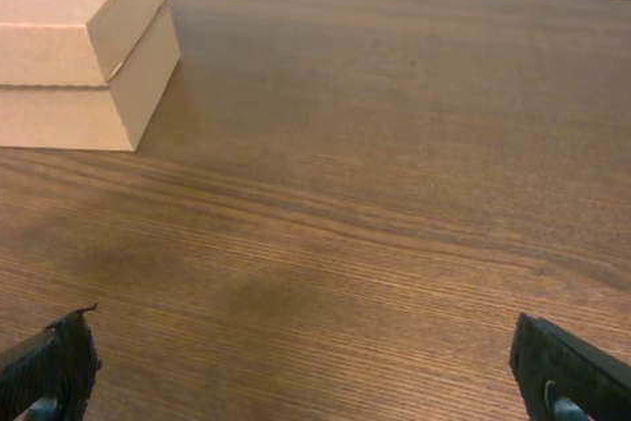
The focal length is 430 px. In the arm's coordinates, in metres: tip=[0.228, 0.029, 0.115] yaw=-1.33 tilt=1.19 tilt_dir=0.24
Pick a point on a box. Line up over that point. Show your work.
Box: at (32, 45)
Going straight down, the gripper lands: below the picture
Offset right in the picture: about -0.168 m
Offset up in the picture: about 0.195 m
Picture right, in the arm's axes = (cos(yaw), sin(yaw)) = (cos(-1.33), sin(-1.33)) = (0.238, -0.971)
Picture up, in the arm's axes = (-sin(yaw), cos(yaw)) = (0.971, 0.238)
Move = offset right * picture right + offset up * picture up = -0.168 * (0.238, -0.971) + 0.195 * (0.971, 0.238) = (0.149, 0.210) m
Target = tip + move = (0.228, 0.029) + (0.149, 0.210) = (0.377, 0.239) m
Length of the move = sqrt(0.149^2 + 0.210^2) = 0.257 m
Lined up already (within 0.02 m)? 0.257 >= 0.02, so no
